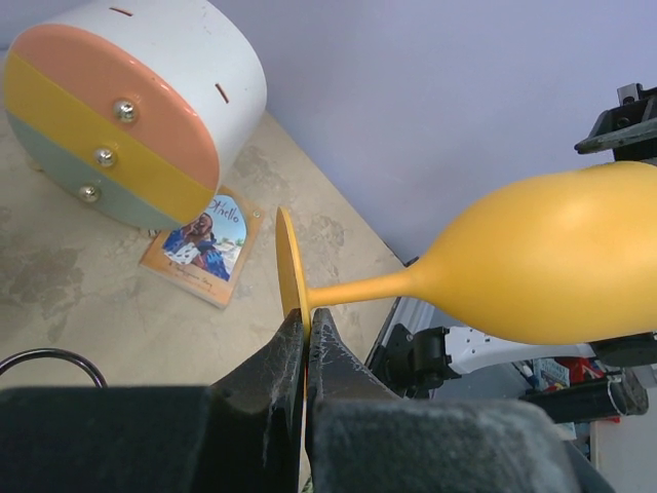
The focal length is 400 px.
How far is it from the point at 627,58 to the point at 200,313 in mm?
716

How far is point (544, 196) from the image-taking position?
0.162m

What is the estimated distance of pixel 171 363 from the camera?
509mm

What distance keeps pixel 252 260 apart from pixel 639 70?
647mm

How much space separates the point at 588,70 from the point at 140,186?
0.658 metres

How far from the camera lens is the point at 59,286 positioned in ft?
1.526

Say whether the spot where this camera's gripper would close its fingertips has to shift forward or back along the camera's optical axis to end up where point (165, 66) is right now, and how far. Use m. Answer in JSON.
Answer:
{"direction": "forward", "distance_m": 0.222}

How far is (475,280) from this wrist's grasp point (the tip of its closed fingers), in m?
0.066

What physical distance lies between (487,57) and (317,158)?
389 millimetres

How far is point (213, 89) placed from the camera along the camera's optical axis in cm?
41.0

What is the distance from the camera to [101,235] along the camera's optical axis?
0.519 m

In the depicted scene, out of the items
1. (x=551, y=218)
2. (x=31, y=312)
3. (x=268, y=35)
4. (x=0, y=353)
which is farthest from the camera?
(x=268, y=35)

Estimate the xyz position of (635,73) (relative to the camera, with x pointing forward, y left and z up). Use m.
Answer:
(0.579, -0.443, 0.259)

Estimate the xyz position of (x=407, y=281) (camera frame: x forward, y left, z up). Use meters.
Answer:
(0.171, -0.031, -0.014)

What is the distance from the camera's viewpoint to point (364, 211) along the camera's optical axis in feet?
2.988

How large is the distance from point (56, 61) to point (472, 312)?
0.420 m

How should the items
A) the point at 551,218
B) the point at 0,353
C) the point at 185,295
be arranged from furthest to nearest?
the point at 185,295
the point at 0,353
the point at 551,218

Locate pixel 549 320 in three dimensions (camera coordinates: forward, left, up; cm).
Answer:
(15.5, -8.5, -2.8)

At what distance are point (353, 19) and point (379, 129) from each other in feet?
0.658

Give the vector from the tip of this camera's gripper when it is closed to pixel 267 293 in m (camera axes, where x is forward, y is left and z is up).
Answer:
(0.500, 0.099, -0.045)

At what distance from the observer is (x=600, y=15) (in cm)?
55.8

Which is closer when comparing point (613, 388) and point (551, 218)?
point (551, 218)

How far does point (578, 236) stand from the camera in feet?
0.499

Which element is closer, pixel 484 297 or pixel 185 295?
pixel 484 297

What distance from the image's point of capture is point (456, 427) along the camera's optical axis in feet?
0.104

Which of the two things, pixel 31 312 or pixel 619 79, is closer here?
pixel 31 312

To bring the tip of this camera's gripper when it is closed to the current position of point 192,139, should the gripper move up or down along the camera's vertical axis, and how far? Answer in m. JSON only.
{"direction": "up", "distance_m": 0.135}
